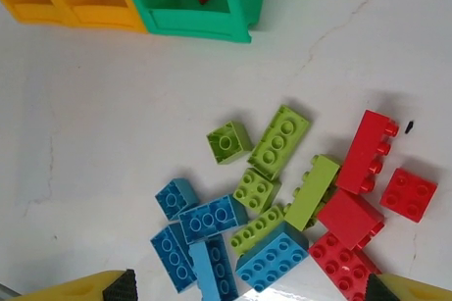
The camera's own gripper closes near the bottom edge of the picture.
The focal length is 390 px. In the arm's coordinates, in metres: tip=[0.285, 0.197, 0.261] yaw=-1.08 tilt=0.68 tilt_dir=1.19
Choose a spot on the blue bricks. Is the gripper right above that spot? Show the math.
Blue bricks: pixel (204, 245)
Spot straight below the gripper: (388, 205)
Gap right in the picture ≈ -0.164 m
Gap up in the picture ≈ -0.045 m
Picture right, in the arm's axes = (cos(yaw), sin(yaw)) = (cos(-1.08), sin(-1.08)) = (0.471, -0.882)
Picture up, in the arm's axes = (-sin(yaw), cos(yaw)) = (0.882, 0.471)
Move = gap right × picture right + gap up × picture up = -0.164 × (0.471, -0.882) + (-0.045) × (0.882, 0.471) = (-0.117, 0.123) m
New position = tip + move = (0.285, 0.197) + (-0.117, 0.123) = (0.168, 0.320) m
Distance to move = √((-0.117)² + 0.123²) = 0.170 m
Lined up (within 0.02 m)? 0.170 ≥ 0.02, so no
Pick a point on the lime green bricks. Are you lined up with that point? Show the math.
Lime green bricks: pixel (277, 172)
Spot straight below the gripper: (388, 205)
Gap right in the picture ≈ -0.096 m
Gap up in the picture ≈ 0.024 m
Picture right, in the arm's axes = (cos(yaw), sin(yaw)) = (cos(-1.08), sin(-1.08)) = (0.471, -0.882)
Picture up, in the arm's axes = (-sin(yaw), cos(yaw)) = (0.882, 0.471)
Move = gap right × picture right + gap up × picture up = -0.096 × (0.471, -0.882) + 0.024 × (0.882, 0.471) = (-0.024, 0.096) m
New position = tip + move = (0.285, 0.197) + (-0.024, 0.096) = (0.261, 0.293) m
Distance to move = √((-0.024)² + 0.096²) = 0.099 m
Lined up (within 0.02 m)? 0.099 ≥ 0.02, so no
